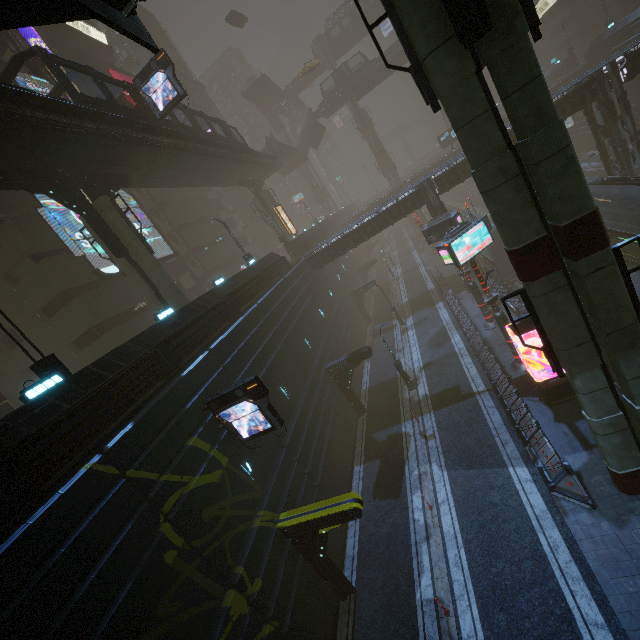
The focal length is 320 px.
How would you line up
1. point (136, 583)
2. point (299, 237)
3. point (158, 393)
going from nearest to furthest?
point (136, 583), point (158, 393), point (299, 237)

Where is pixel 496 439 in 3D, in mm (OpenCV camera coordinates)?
(9023, 6109, 16359)

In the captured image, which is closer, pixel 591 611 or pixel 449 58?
pixel 449 58

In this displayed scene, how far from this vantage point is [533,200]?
8.82 meters

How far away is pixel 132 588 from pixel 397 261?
2367 inches

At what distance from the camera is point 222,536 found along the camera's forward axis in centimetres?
1083

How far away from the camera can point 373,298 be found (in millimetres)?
49906

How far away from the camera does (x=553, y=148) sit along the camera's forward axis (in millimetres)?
7910

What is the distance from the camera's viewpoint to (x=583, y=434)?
46.3ft

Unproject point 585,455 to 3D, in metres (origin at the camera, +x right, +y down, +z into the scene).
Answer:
(11.06, 5.65, 13.34)

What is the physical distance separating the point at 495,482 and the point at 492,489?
0.37 metres

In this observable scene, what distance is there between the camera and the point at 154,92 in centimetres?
1952

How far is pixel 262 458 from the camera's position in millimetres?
14156

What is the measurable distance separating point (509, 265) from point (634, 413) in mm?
22619

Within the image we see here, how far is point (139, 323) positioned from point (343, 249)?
61.3 ft

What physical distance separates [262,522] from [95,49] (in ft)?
177

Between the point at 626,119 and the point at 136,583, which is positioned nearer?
the point at 136,583

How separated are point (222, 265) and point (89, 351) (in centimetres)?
2076

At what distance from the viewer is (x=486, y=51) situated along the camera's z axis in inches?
299

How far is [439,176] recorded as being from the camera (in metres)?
26.6

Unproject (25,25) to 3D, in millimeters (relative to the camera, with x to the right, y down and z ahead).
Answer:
(-7363, -7363, 8000)

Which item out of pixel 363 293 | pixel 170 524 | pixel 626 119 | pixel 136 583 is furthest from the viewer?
pixel 363 293

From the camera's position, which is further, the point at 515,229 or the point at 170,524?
the point at 170,524
